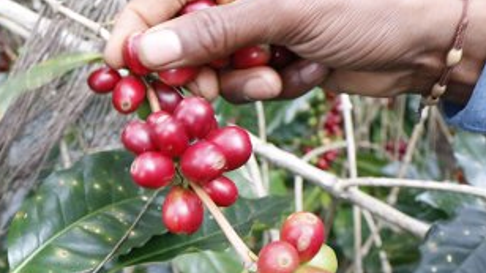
1. How wide is the red coffee cherry located at (303, 234) from the gripper's point of view? Report lengths in metres. Answer in JSON.
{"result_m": 0.013}
2. Tell me the distance from the viewpoint to the red coffee cherry located at (303, 234). Report lengths in metres. Answer in JSON.
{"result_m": 0.344}
